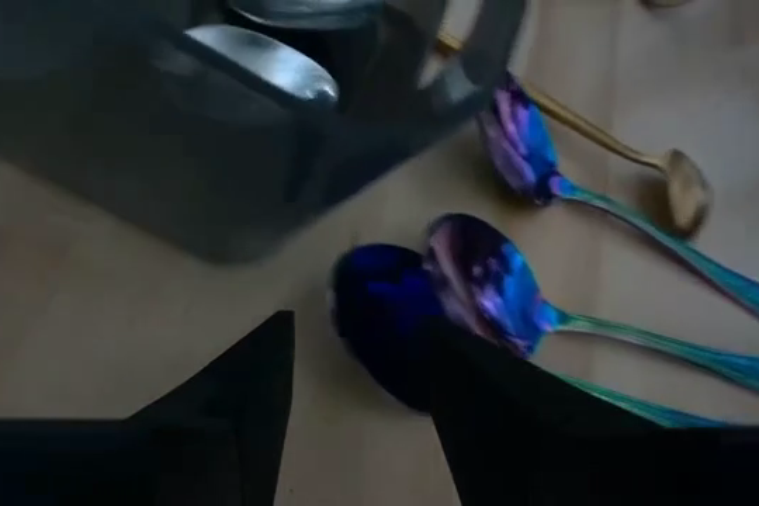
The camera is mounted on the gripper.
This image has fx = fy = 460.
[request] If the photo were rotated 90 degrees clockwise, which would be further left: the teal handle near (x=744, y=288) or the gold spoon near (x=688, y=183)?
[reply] the teal handle
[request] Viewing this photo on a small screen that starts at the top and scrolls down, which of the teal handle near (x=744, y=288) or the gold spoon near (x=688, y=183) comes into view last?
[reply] the teal handle
